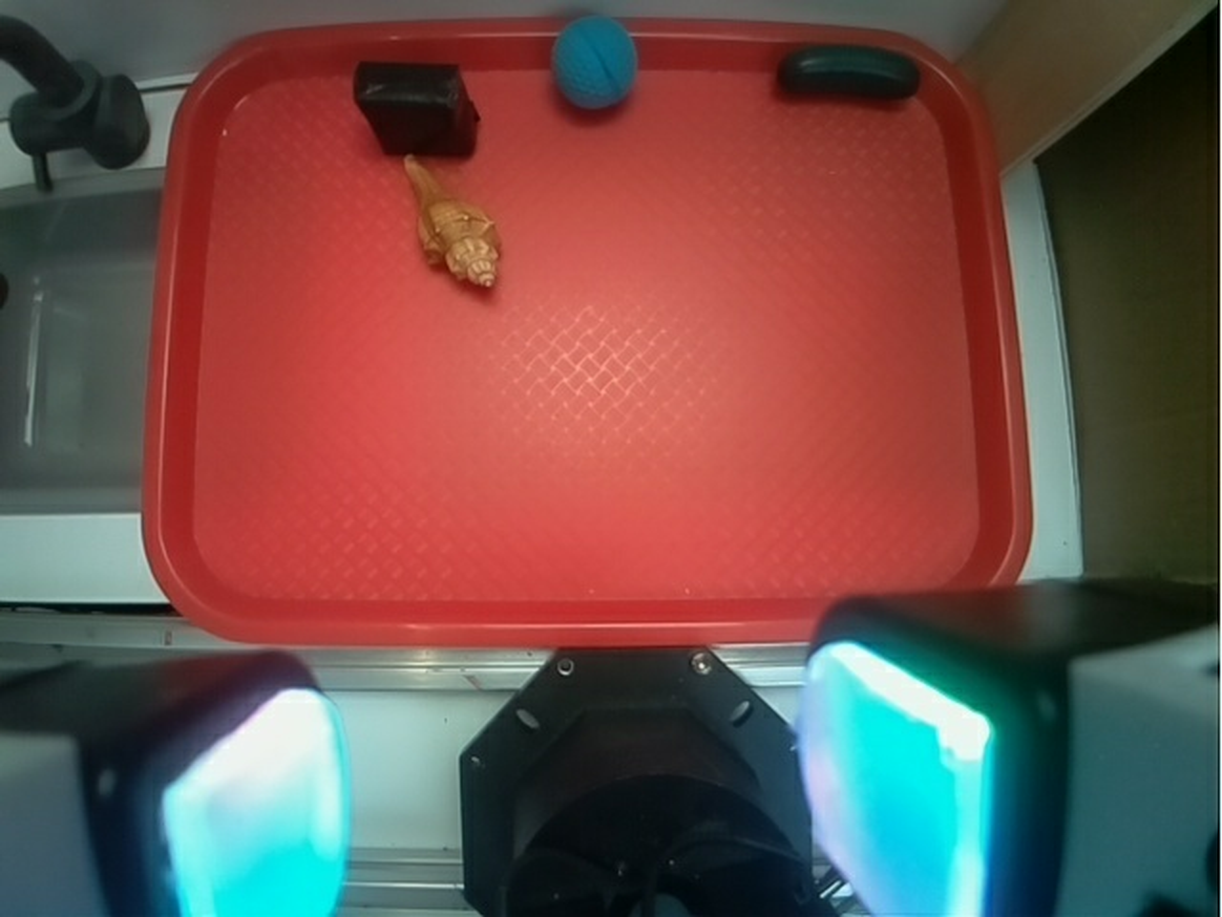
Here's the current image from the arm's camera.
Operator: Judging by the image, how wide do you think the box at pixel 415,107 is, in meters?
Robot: 0.056 m
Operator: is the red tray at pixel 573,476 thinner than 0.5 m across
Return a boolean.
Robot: true
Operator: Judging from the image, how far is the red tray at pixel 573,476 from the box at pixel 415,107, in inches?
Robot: 7.4 in
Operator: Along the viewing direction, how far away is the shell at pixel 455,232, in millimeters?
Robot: 298 mm
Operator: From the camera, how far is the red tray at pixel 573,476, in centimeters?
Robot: 30.2 cm
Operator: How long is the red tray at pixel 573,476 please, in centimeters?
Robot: 42.2 cm
